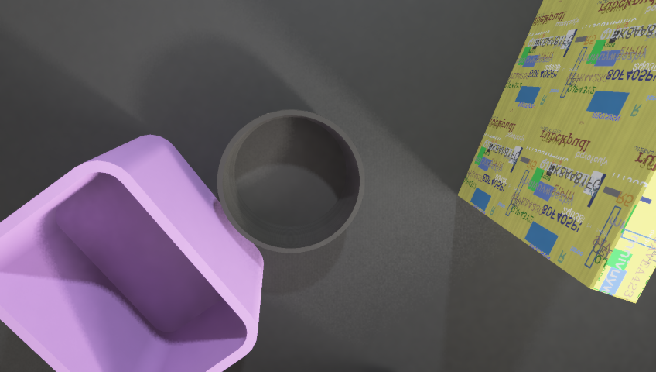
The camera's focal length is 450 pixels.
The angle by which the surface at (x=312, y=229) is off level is 80 deg.
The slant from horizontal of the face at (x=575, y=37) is 90 deg.
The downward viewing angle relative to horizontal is 75 deg.
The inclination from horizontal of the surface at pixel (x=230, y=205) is 84 deg.
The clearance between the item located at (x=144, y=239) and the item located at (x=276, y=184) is 0.6 centimetres.
